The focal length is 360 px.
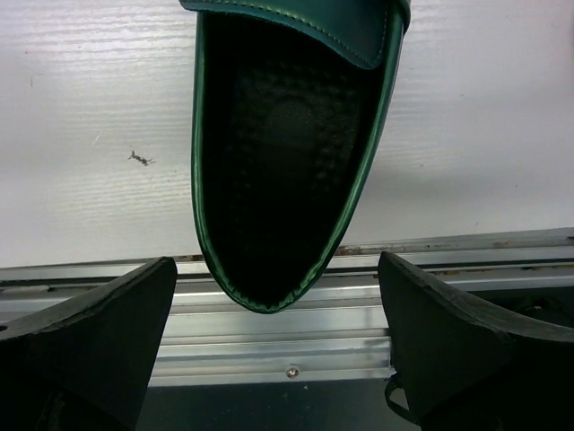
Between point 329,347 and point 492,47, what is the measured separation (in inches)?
9.25

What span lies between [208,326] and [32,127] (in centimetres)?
18.0

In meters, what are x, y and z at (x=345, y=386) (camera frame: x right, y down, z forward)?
(0.048, 0.141, 0.296)

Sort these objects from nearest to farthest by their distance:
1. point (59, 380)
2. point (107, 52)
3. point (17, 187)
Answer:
1. point (59, 380)
2. point (107, 52)
3. point (17, 187)

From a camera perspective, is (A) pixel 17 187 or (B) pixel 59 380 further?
(A) pixel 17 187

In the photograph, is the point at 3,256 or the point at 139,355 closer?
the point at 139,355

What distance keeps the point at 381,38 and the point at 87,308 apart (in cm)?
14.2

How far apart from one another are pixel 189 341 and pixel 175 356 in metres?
0.020

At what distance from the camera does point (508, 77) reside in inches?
8.42

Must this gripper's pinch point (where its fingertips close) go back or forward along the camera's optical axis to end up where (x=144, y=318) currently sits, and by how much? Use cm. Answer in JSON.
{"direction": "back", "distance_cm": 3.2}

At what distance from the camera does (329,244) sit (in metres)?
0.148

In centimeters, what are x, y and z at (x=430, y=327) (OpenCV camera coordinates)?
(3.9, 3.0, 9.6)

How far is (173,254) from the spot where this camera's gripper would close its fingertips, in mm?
129

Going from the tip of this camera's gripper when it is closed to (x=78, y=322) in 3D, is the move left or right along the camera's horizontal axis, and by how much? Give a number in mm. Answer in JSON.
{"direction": "left", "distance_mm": 44}

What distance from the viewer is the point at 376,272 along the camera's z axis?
10.31 inches

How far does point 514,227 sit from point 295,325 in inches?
6.86

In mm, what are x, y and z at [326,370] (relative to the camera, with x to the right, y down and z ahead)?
(31, 125, 290)

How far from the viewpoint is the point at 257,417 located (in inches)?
12.05

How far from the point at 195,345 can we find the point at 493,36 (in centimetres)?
29.4

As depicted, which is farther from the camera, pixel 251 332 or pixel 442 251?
pixel 251 332

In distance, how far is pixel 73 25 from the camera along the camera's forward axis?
7.90 inches

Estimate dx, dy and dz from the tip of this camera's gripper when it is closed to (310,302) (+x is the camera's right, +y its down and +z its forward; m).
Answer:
(0.022, 0.044, 0.119)

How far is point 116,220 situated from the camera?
0.796 feet

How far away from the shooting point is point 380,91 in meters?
0.148

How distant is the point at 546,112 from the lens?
0.221 metres

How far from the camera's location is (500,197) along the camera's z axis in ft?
0.789

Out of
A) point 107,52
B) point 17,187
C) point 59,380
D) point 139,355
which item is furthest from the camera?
point 17,187
